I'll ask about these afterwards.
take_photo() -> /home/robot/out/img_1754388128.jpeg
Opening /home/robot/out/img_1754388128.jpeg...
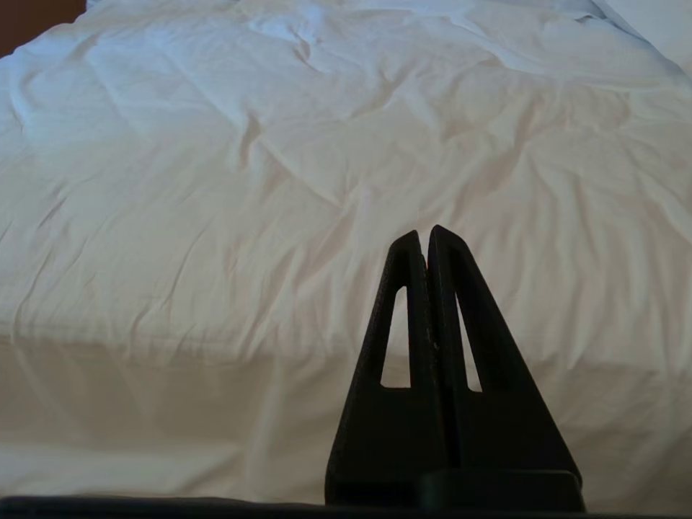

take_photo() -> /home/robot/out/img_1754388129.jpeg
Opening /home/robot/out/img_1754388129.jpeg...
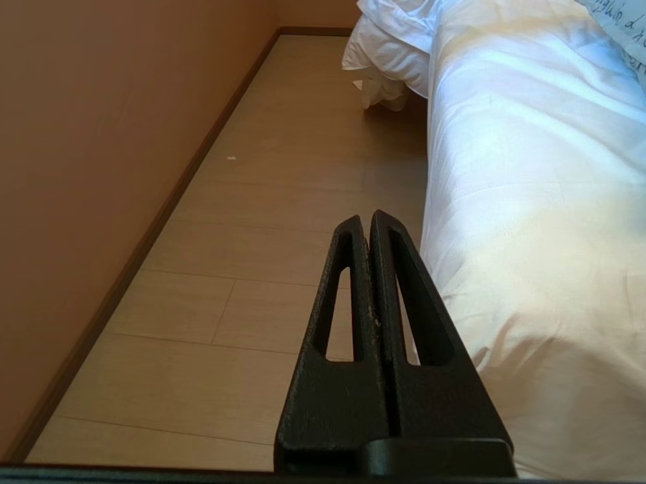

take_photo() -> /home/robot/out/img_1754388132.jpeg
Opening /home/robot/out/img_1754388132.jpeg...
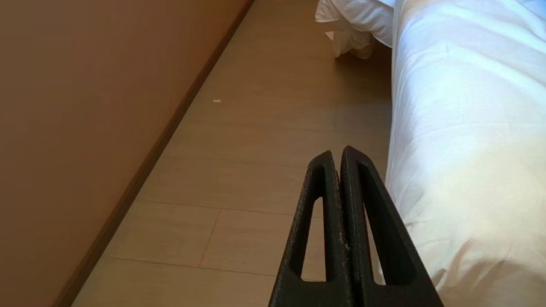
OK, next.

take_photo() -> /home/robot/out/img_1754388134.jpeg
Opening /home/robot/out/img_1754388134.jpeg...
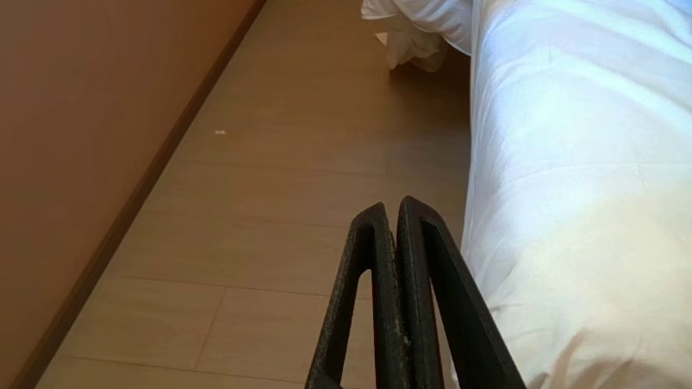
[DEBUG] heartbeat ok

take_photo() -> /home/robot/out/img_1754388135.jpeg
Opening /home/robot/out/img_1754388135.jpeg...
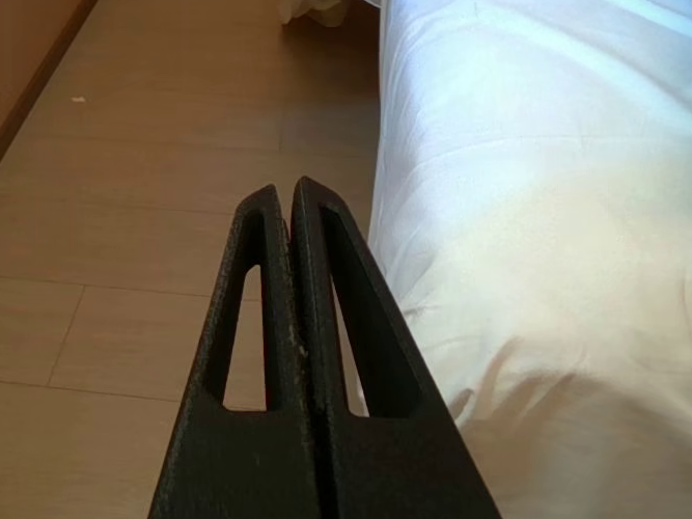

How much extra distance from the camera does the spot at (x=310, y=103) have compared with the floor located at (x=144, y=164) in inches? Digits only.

8

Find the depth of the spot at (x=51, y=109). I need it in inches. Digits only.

55

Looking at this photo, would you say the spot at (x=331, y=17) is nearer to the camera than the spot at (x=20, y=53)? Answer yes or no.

No.

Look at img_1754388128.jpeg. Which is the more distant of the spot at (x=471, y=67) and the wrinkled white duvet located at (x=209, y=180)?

spot at (x=471, y=67)

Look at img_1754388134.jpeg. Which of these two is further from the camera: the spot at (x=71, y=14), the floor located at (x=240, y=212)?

floor located at (x=240, y=212)

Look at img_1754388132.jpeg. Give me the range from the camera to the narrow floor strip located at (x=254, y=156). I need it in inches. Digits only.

52

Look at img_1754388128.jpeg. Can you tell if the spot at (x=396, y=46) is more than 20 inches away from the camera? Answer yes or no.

Yes.

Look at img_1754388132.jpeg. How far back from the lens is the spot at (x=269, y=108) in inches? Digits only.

60

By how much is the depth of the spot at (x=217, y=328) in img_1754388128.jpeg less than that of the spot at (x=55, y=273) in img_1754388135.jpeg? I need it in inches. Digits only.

28

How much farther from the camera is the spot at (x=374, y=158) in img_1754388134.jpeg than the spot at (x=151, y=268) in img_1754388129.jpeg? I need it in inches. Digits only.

11

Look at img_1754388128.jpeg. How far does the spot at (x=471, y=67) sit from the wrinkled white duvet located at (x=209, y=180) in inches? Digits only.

16

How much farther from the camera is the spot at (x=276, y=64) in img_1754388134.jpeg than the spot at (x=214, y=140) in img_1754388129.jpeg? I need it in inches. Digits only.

10

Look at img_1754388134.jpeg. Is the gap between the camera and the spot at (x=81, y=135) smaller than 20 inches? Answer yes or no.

No.

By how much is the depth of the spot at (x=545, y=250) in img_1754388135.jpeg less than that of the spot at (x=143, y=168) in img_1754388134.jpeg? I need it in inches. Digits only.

36

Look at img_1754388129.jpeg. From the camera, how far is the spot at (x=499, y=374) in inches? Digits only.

15

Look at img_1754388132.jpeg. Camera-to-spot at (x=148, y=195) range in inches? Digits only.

47

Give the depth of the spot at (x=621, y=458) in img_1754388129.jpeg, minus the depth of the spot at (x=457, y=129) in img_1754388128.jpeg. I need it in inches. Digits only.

-5

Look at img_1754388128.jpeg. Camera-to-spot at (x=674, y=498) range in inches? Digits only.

15

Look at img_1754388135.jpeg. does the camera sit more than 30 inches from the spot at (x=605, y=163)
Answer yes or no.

No.

